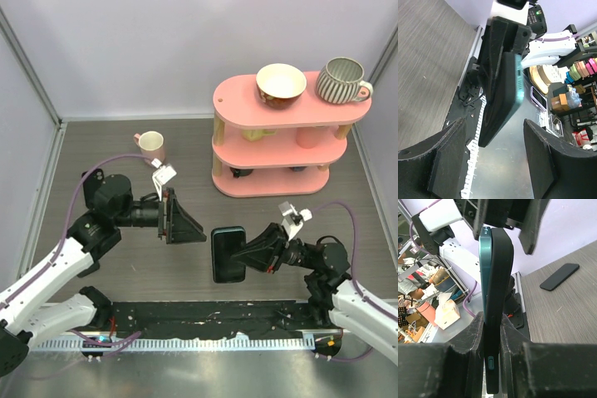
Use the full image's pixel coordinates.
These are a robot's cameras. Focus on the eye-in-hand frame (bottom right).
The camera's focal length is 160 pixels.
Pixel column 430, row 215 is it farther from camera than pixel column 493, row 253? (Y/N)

Y

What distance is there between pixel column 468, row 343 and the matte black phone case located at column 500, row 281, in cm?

about 4.1 cm

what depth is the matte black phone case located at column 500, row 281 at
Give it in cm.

about 9.8 cm

